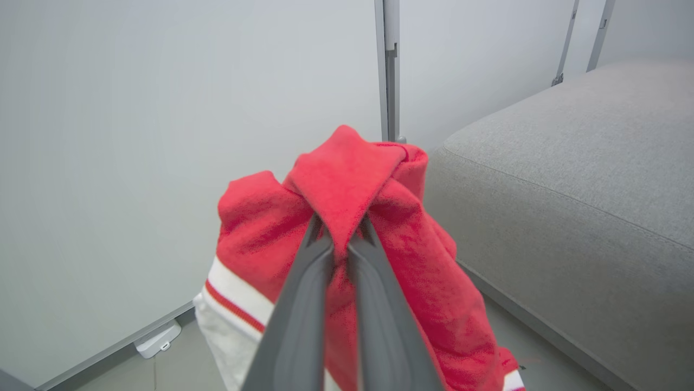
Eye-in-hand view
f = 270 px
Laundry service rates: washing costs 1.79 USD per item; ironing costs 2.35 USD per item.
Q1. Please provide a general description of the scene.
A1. A gripper with dark grey fingers holds a bunched red and white cloth above a light-coloured floor. A grey upholstered piece of furniture stands on the right, and pale panels with metal posts form the background. A small white object lies on the floor at the lower left.

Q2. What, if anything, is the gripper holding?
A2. The gripper is holding a piece of red fabric with white sections.

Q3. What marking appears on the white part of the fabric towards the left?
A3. A red stripe

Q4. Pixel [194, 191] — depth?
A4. 525 millimeters.

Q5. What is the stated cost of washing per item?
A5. The stated cost of washing is 1.79 USD per item.

